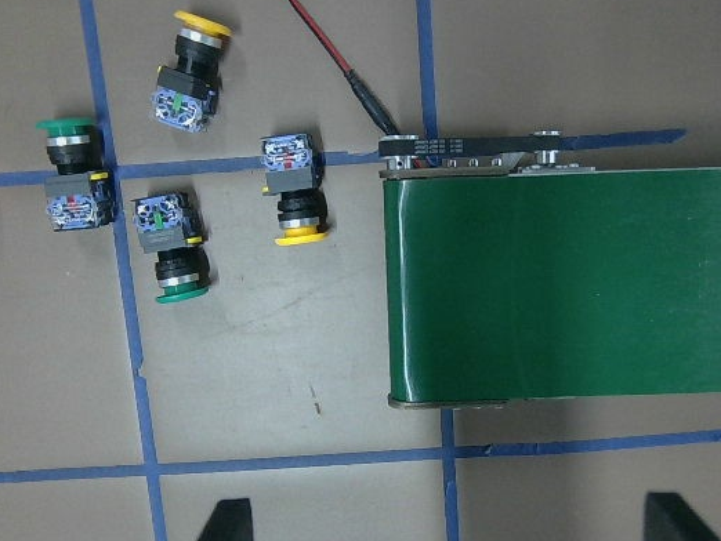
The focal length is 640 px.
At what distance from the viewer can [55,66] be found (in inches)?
18.91

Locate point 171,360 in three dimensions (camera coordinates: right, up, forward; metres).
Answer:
(-0.148, -0.072, 0.513)

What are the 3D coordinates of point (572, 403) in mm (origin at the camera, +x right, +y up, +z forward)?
(168, -106, 500)

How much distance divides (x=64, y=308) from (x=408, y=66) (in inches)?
12.68

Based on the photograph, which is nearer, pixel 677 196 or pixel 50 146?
pixel 677 196

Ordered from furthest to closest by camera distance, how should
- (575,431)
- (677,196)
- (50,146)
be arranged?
(575,431) > (50,146) > (677,196)

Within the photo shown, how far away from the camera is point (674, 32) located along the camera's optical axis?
45.0cm

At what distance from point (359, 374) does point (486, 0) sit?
0.963ft

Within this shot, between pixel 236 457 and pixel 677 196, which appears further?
pixel 236 457

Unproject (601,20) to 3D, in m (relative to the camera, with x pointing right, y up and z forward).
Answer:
(0.172, 0.179, 0.452)

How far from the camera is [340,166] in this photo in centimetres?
48.1

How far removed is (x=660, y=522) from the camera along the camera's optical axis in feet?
0.43

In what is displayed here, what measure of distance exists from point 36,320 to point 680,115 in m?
0.51

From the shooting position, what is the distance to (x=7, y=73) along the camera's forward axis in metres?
0.48

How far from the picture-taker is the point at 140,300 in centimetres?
50.7

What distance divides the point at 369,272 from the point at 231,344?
0.12 metres

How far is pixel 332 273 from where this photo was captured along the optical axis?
0.49 m

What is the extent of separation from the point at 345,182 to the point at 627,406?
28.3cm

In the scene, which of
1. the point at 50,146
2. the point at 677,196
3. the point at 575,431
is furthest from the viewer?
the point at 575,431

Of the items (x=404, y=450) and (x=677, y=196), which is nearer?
(x=677, y=196)

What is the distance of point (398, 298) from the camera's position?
0.42 meters

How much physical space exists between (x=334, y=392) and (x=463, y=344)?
0.437 ft

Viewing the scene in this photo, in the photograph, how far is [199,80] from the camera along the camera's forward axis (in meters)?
0.45
